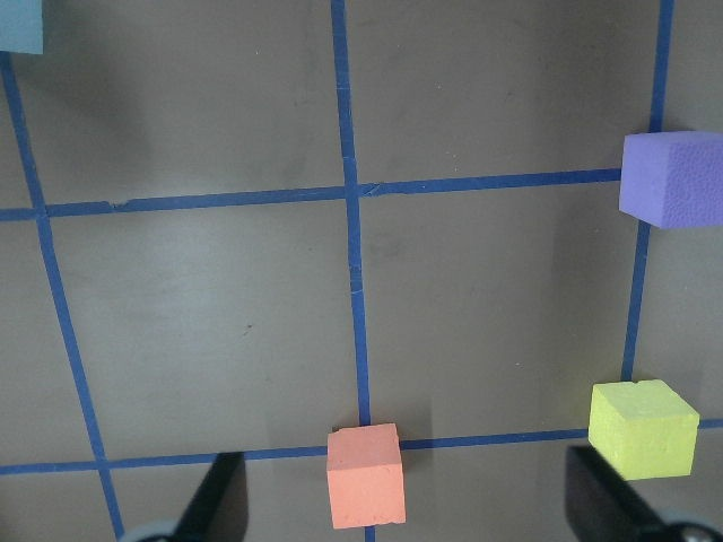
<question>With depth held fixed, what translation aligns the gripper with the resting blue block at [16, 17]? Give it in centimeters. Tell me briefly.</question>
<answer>Move the gripper 24.0 centimetres left and 20.2 centimetres up.</answer>
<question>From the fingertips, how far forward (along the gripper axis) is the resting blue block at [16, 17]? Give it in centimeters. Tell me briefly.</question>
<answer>Something like 20.2 centimetres.</answer>
